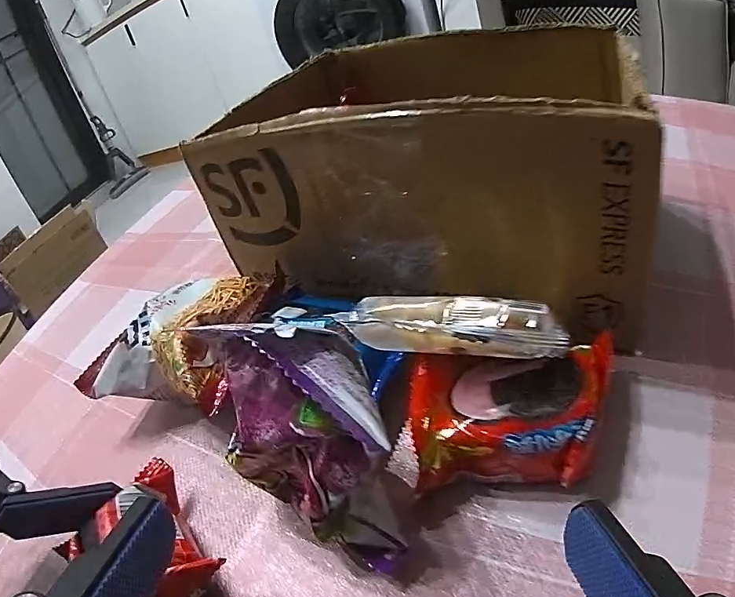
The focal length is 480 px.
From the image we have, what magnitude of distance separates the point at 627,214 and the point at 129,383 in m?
0.245

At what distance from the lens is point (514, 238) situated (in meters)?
0.189

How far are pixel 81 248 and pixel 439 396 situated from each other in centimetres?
157.6

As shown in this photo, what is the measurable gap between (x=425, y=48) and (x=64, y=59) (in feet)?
9.709

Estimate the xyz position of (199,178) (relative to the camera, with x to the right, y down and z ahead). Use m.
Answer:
(-0.089, -0.066, 0.242)

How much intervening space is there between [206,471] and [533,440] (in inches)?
5.96

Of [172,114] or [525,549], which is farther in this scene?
[172,114]

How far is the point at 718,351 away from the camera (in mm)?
187

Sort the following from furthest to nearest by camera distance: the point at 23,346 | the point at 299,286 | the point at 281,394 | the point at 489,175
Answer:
1. the point at 23,346
2. the point at 299,286
3. the point at 489,175
4. the point at 281,394

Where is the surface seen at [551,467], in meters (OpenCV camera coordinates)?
(0.065, 0.058, 0.152)

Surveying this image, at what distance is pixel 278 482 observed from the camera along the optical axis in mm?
160

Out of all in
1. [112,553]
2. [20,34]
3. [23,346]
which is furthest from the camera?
[20,34]

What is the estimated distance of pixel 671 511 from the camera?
0.141m

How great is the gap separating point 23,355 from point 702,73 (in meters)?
1.618

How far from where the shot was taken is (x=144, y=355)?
0.226 metres

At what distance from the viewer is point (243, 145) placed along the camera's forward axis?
0.214 m

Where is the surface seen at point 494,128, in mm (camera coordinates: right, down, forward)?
(45, -62, 161)

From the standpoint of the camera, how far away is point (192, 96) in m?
2.321

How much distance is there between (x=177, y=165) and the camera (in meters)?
2.636

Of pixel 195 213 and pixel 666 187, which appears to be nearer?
pixel 666 187

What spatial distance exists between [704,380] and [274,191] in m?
0.221

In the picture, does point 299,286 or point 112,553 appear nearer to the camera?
point 112,553

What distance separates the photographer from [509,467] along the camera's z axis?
0.158m
